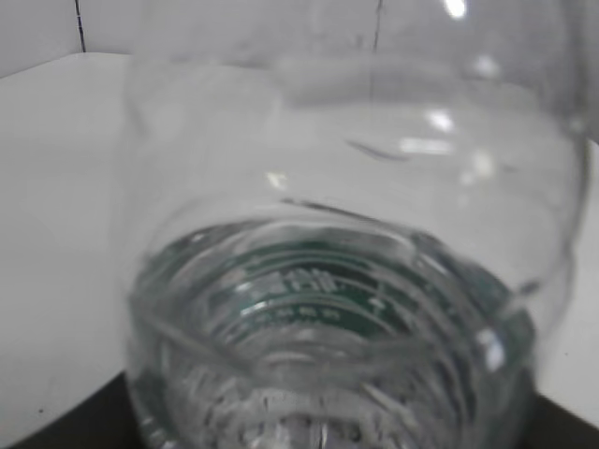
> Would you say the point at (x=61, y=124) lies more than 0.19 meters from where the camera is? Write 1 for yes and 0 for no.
1
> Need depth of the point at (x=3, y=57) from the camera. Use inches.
I'd say 19.4 inches.
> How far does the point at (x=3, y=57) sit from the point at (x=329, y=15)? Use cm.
That's roughly 37.8 centimeters.
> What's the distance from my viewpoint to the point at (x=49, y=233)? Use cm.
Approximately 26.2 centimeters.
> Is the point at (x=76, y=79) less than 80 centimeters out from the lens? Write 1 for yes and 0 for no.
1
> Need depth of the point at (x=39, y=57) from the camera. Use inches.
That's 21.7 inches.
